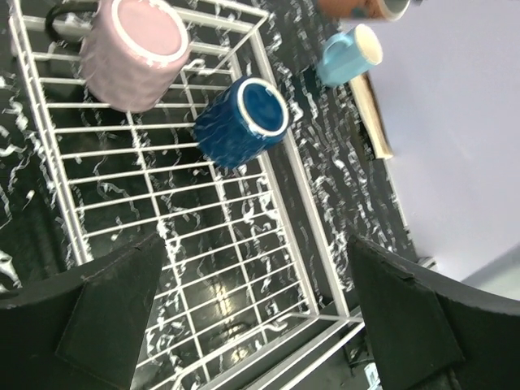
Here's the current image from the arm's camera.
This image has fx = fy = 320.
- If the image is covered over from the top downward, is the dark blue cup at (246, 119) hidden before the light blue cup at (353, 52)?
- no
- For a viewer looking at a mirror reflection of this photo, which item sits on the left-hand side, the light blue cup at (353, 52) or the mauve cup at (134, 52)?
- the light blue cup
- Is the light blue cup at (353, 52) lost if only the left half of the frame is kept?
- yes
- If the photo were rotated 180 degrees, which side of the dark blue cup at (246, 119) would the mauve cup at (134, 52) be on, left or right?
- right
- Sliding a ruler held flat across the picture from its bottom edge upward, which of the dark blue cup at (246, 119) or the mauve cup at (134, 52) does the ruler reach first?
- the dark blue cup
